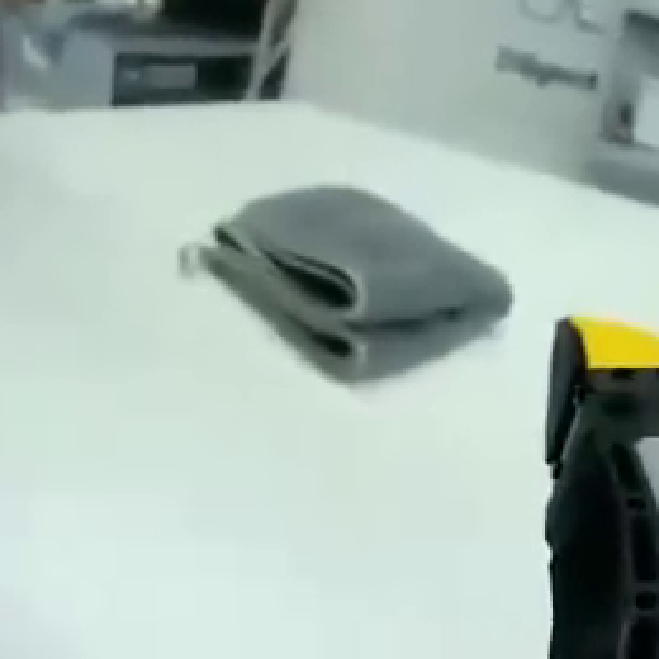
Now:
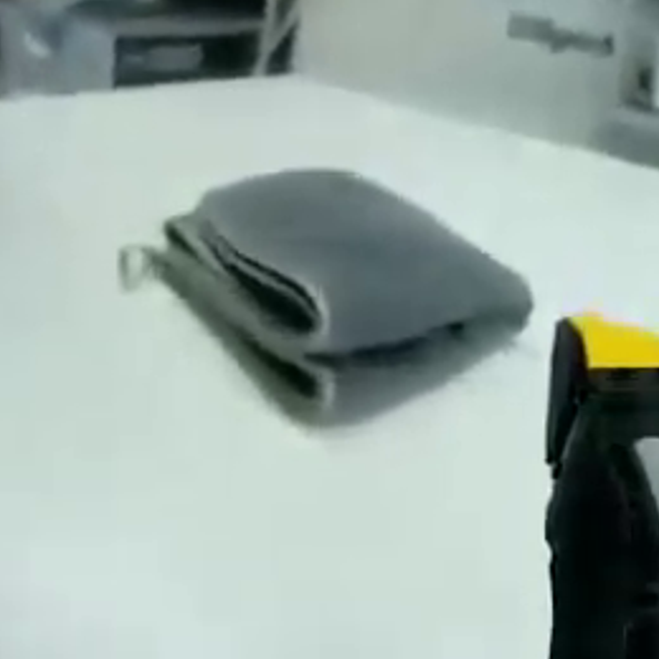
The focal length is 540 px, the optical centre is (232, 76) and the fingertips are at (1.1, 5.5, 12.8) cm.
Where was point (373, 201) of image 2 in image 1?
[388, 212]
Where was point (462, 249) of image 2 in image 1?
[456, 252]
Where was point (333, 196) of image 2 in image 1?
[358, 207]
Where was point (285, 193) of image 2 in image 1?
[320, 203]
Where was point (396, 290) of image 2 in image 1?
[408, 278]
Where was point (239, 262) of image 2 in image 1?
[283, 256]
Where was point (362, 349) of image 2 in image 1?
[386, 321]
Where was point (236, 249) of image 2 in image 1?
[280, 246]
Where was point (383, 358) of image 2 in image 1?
[401, 330]
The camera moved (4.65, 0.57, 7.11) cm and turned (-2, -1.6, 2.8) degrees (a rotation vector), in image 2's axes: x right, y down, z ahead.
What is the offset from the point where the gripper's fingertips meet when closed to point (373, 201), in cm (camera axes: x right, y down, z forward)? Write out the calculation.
Match in image 1: (388, 212)
Lens distortion: too large to triangulate
Depth by eye ≈ 35.0 cm
Right of the camera ≈ 9.5 cm
Down from the camera ≈ 8.4 cm
From the fingertips = (right, down, depth) − fingertips = (9.5, 8.4, 35.0) − (1.1, 5.5, 12.8) = (8.4, 2.9, 22.2) cm
Between the fingers? no
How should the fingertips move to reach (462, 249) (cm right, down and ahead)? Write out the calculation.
Match in image 1: (456, 252)
Lens distortion: too large to triangulate
Depth by eye ≈ 28.3 cm
Right of the camera ≈ 13.4 cm
Down from the camera ≈ 10.1 cm
From the fingertips = (right, down, depth) − fingertips = (13.4, 10.1, 28.3) − (1.1, 5.5, 12.8) = (12.3, 4.6, 15.5) cm
Between the fingers? no
